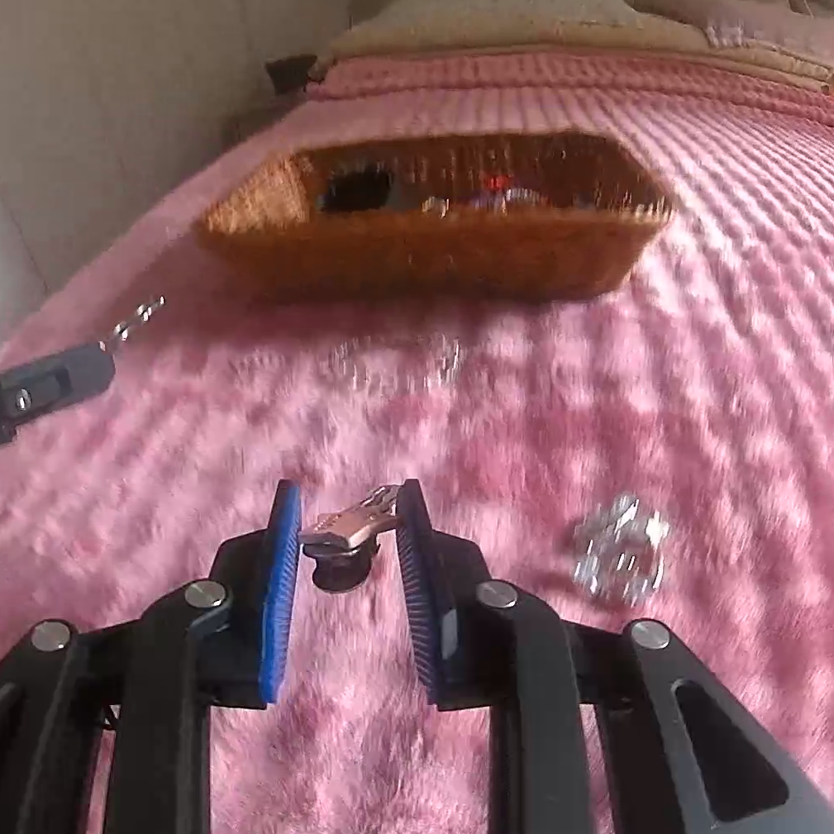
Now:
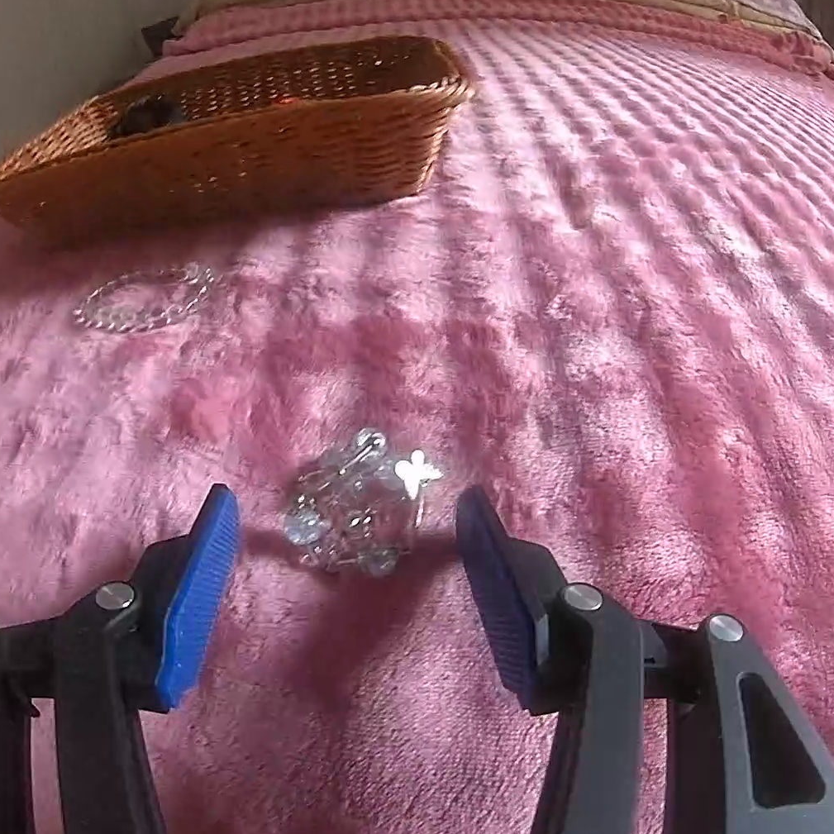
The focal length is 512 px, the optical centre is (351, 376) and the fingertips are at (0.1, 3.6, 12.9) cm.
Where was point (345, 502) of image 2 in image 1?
[608, 550]
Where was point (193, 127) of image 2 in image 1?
[432, 215]
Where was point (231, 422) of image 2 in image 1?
[511, 483]
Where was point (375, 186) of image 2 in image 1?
[588, 284]
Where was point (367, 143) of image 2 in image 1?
[591, 251]
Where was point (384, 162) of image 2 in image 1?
[601, 267]
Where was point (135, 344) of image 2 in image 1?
[402, 405]
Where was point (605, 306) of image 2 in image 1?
[767, 405]
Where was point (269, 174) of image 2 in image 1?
[502, 267]
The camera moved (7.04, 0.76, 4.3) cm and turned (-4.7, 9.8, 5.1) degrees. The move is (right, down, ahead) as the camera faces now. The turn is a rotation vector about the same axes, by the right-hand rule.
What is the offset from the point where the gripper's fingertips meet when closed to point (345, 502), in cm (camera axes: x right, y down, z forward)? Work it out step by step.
In image 1: (608, 550)
Lens distortion: too large to triangulate
Depth ≈ 13.3 cm
Right of the camera = (x − centre x) × depth ÷ focal length = (345 − 351) × 13.3 ÷ 512 = -0.2 cm
Down from the camera = (y − centre y) × depth ÷ focal length = (502 − 376) × 13.3 ÷ 512 = 3.3 cm
Offset = (right, down, depth) − fingertips = (-0.2, 3.3, 13.3) − (0.1, 3.6, 12.9) = (-0.3, -0.3, 0.4) cm
Is that point where the fingertips would close? yes
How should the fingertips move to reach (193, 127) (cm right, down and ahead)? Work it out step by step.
In image 1: (432, 215)
Lens distortion: too large to triangulate
Depth ≈ 19.3 cm
Right of the camera ≈ -6.8 cm
Down from the camera ≈ -10.7 cm
Offset = (right, down, depth) − fingertips = (-6.8, -10.7, 19.3) − (0.1, 3.6, 12.9) = (-6.9, -14.3, 6.4) cm
Is that point where the fingertips would close? no
